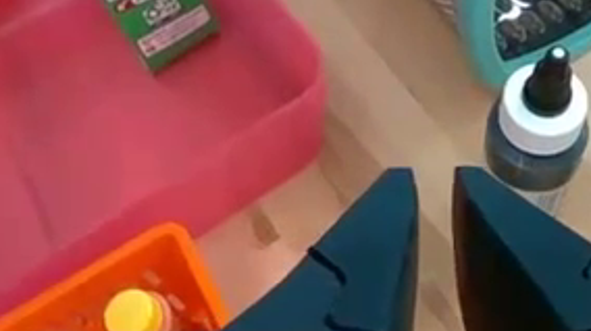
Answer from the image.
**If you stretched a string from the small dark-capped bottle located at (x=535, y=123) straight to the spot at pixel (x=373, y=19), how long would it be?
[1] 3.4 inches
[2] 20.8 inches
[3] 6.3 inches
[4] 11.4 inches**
3

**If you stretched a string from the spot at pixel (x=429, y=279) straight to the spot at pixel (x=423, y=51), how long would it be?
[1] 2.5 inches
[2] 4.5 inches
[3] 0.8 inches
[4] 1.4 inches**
2

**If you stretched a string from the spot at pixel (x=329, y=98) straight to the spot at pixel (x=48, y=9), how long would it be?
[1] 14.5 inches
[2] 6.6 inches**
2

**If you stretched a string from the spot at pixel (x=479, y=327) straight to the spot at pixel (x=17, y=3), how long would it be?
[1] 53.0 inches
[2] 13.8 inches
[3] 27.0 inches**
2

